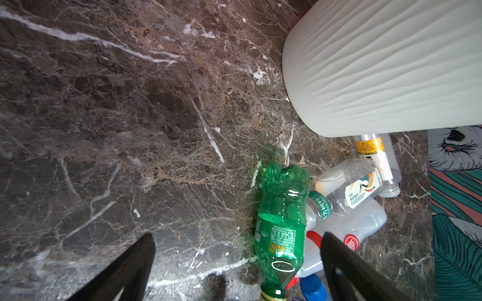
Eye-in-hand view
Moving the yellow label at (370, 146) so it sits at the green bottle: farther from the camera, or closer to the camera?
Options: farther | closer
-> closer
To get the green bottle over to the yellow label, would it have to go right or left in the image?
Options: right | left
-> right
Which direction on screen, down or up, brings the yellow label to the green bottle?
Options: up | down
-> down
